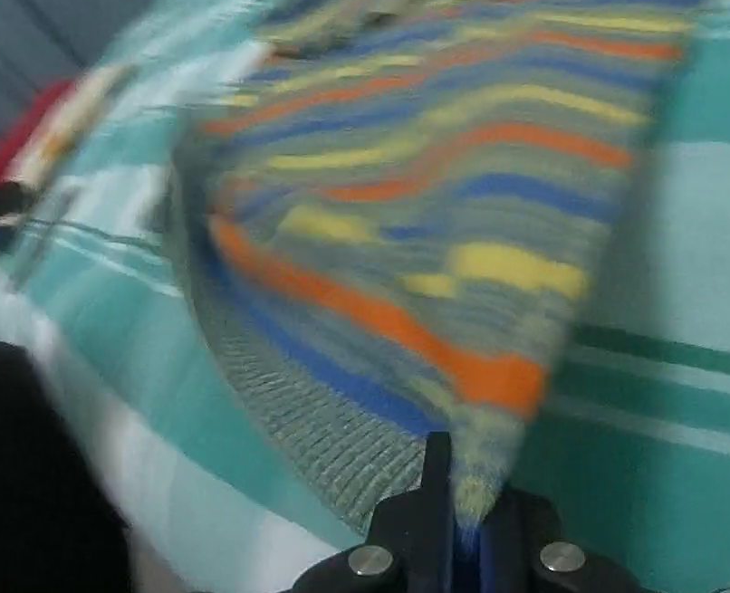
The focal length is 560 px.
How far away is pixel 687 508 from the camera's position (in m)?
0.116

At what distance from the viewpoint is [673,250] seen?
151 mm

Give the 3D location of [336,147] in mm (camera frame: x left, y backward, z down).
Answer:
(16, -287, -78)

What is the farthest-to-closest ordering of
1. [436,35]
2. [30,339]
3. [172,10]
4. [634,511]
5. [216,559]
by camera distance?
[172,10] → [30,339] → [436,35] → [216,559] → [634,511]

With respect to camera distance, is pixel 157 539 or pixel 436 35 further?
pixel 436 35

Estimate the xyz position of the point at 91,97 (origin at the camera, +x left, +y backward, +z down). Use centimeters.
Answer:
(49.7, -86.4, -34.7)

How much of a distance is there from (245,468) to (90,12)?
2.261m

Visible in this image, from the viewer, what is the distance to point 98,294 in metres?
0.404

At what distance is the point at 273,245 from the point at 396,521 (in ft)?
0.598

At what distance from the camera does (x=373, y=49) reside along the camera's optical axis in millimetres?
341

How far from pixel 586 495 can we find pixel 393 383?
0.069 m

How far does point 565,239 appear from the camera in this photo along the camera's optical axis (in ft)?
0.526

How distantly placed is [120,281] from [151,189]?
10.1 centimetres

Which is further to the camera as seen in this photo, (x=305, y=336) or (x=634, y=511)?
(x=305, y=336)

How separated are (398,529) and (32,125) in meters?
1.099

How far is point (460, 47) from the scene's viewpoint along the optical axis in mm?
276

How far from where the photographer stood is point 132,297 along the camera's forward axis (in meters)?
0.360

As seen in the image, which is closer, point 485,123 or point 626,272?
point 626,272

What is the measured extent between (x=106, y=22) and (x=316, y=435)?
2.288m

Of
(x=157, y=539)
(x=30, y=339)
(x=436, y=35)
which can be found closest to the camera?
(x=157, y=539)

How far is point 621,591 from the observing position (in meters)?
0.065

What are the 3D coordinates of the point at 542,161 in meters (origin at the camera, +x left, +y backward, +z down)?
(-0.061, -0.186, -0.048)

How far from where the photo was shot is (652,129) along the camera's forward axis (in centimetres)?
17.8
